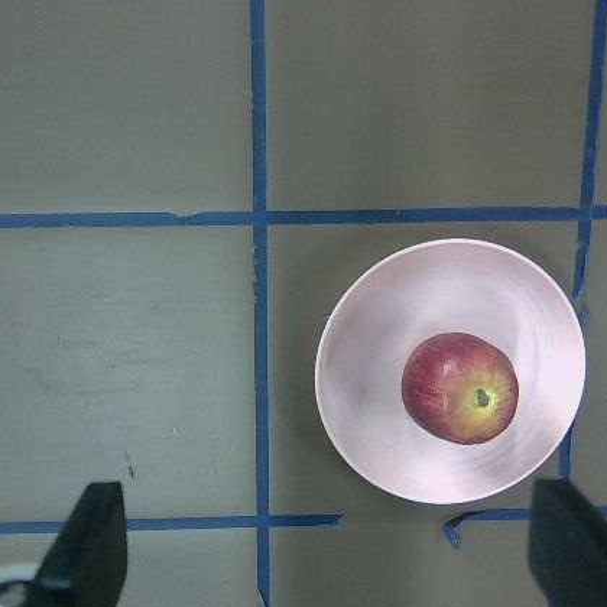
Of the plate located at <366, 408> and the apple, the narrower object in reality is the apple.
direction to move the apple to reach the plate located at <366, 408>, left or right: left
